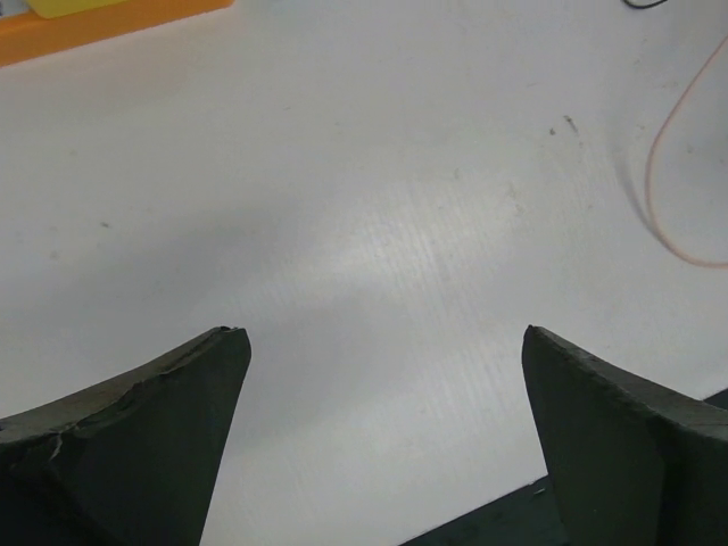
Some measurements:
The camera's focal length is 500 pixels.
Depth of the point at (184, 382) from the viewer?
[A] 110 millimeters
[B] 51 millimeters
[A]
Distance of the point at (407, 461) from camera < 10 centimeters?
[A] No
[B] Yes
[A]
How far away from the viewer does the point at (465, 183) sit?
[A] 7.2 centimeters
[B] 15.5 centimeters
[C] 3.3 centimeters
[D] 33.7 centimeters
[D]
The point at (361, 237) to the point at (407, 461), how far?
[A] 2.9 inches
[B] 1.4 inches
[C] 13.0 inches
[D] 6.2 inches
[D]
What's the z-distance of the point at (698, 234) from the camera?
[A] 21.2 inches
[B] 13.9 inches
[B]
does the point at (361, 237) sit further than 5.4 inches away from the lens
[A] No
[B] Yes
[B]
